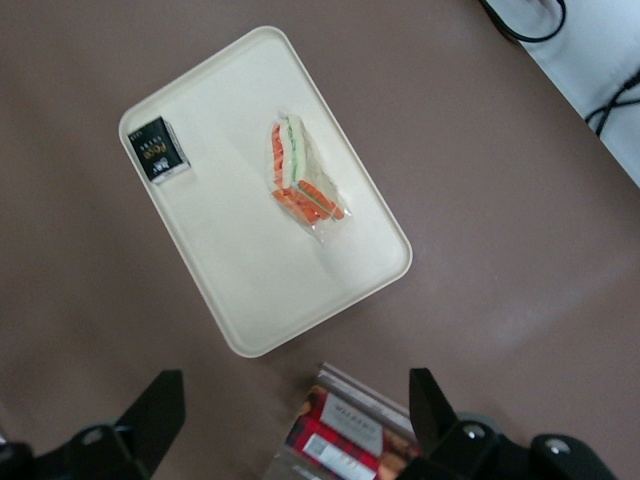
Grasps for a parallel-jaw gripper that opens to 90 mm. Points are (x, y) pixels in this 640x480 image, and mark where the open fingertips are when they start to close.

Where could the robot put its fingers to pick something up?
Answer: [[138, 165], [185, 137]]

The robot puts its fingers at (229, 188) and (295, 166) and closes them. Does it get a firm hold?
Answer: No

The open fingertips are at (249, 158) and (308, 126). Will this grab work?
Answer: No

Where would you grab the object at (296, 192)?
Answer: [[256, 183], [326, 152]]

